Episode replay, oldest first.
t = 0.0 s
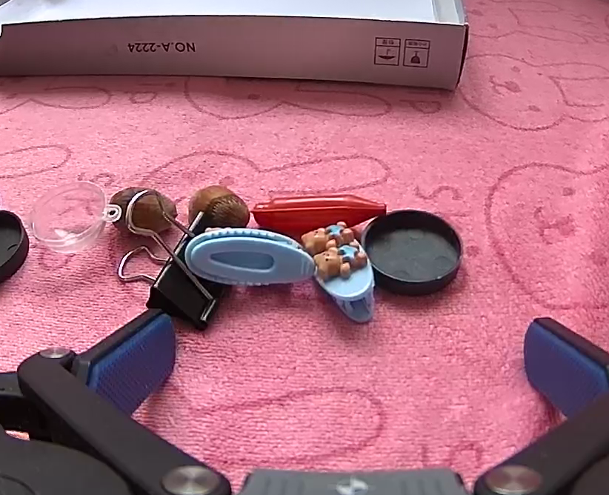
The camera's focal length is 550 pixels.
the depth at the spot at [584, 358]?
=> ~102 millimetres.
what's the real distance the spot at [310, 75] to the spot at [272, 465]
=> ~192 millimetres.
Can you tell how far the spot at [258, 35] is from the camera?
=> ~252 millimetres.
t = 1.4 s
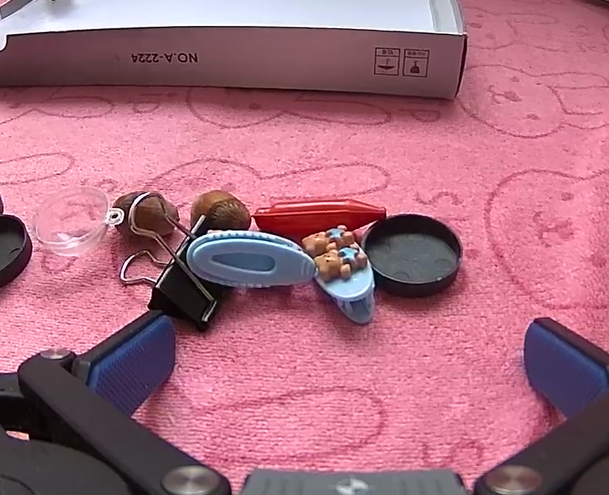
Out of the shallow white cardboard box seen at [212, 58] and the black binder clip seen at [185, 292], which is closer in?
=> The black binder clip.
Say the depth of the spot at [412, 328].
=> ~165 millimetres.
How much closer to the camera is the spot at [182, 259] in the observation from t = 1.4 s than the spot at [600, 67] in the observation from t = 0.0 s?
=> 120 millimetres.
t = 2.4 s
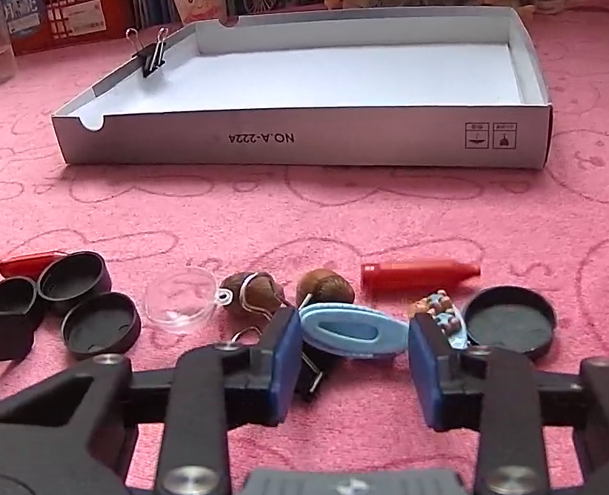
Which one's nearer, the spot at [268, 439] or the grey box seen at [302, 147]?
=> The spot at [268, 439].
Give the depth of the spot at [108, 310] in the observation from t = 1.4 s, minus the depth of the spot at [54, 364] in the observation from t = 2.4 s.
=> -29 millimetres.
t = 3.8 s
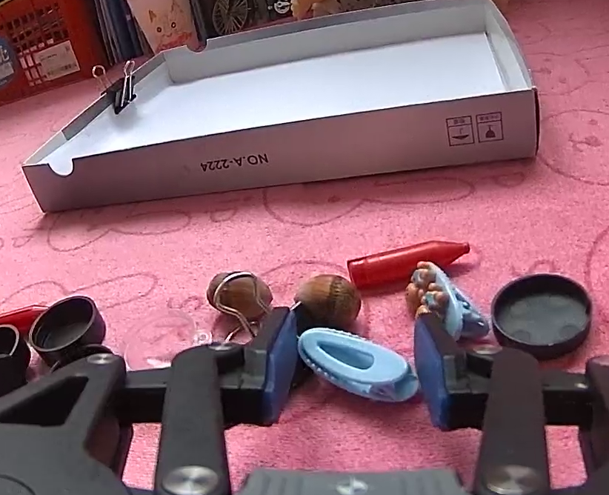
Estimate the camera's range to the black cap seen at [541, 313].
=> ~168 millimetres.
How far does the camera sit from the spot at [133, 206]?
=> ~308 millimetres.
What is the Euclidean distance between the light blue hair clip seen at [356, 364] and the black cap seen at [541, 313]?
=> ~63 millimetres.
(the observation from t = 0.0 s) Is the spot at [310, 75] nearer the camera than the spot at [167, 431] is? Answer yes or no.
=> No.
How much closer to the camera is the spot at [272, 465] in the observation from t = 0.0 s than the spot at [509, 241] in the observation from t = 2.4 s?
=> 90 millimetres.
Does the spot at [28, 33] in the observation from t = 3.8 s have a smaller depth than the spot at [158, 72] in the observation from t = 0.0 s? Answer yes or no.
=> No.
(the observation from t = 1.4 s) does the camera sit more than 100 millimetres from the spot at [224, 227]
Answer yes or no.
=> Yes.
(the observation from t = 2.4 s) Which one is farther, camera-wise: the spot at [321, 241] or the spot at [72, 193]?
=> The spot at [72, 193].
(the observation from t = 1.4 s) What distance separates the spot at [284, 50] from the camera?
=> ~257 millimetres.
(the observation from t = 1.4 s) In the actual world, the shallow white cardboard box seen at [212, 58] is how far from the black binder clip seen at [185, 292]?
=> ~147 millimetres.
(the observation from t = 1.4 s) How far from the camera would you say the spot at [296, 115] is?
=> ~258 millimetres.
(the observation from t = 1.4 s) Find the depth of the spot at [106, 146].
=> ~242 millimetres.
